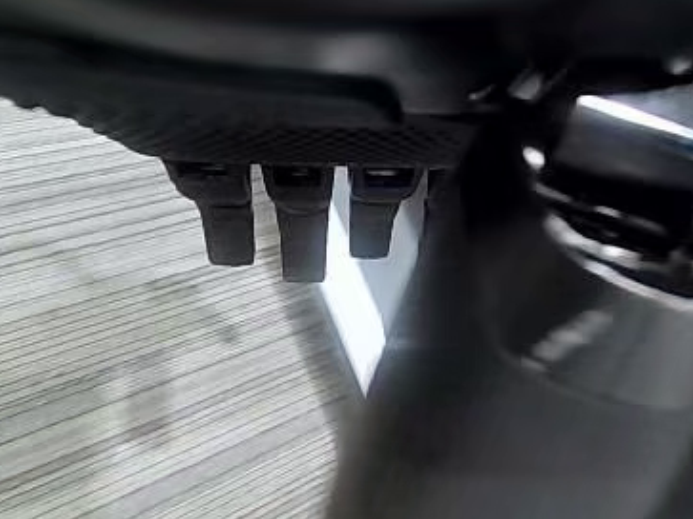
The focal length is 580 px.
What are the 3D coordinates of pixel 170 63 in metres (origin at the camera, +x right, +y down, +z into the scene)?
(-0.018, -0.020, 0.060)

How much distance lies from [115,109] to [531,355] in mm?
56

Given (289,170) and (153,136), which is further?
(289,170)

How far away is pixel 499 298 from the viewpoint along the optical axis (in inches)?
2.48

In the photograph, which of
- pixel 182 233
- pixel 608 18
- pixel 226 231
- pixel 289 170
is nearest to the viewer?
pixel 608 18

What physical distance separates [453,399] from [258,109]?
0.136ft

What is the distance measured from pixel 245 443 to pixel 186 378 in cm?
9.2

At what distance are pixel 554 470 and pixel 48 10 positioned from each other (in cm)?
7.0

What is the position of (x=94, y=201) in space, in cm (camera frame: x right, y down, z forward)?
(-25.3, -5.8, 59.8)

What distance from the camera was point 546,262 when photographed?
0.195ft

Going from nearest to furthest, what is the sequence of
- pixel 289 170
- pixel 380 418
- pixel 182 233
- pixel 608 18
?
pixel 608 18 → pixel 380 418 → pixel 289 170 → pixel 182 233

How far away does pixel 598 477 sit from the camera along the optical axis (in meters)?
0.07

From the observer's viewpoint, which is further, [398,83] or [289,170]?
[289,170]

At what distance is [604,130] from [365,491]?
0.06m

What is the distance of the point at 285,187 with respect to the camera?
0.451ft

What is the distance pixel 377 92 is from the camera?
6.4 cm

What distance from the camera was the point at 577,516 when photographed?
6.9 centimetres

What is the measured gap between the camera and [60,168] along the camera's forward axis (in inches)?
23.38

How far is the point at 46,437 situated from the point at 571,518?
1.878 ft

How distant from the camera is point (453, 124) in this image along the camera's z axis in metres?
0.07

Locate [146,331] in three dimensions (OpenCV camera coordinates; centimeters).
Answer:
(-20.0, 7.3, 59.0)

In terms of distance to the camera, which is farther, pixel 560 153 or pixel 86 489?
pixel 86 489

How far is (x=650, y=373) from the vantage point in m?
0.06
